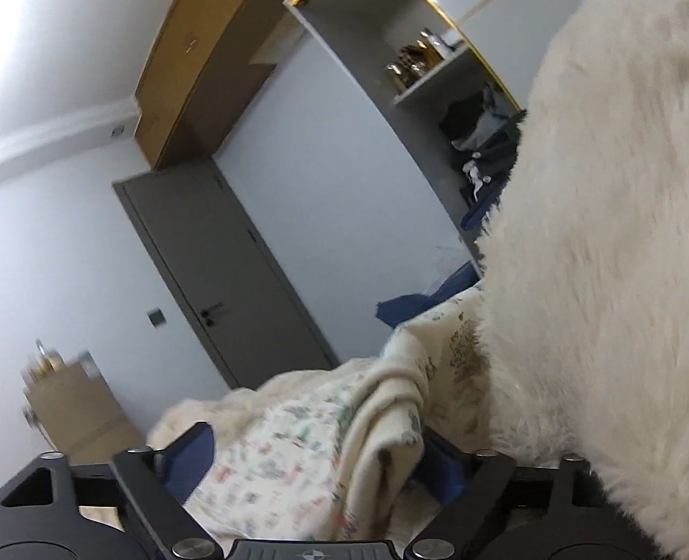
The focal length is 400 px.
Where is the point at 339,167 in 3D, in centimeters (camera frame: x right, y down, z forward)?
(-2.5, -66.8, 234.0)

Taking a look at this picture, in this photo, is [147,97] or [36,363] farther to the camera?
[147,97]

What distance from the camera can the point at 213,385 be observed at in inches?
91.90

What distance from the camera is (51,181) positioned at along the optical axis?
84.02 inches

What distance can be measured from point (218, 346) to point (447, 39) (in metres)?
2.14

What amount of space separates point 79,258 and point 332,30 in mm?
1901

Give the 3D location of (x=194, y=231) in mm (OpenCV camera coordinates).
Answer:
(-1011, -352, 2650)

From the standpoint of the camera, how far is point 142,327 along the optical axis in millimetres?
2202

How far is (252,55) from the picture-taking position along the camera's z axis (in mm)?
2058

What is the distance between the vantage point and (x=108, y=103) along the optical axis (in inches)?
90.42

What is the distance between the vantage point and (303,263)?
283.2 cm

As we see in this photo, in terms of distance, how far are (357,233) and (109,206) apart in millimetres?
1627

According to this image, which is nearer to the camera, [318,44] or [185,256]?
[318,44]

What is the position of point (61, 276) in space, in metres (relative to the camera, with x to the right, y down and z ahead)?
(-1.657, -0.078, 1.990)

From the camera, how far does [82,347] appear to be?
1932 millimetres

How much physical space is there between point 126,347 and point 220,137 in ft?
5.33

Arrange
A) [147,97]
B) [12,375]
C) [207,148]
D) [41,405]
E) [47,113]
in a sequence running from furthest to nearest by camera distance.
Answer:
[207,148] → [147,97] → [47,113] → [12,375] → [41,405]

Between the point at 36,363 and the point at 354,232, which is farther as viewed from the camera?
the point at 354,232

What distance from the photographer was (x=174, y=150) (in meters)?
2.55

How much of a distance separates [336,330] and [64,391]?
73.99 inches

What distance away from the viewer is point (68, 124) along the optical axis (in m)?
2.09

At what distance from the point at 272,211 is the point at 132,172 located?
1.05m

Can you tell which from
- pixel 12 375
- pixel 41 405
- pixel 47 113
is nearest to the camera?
pixel 41 405
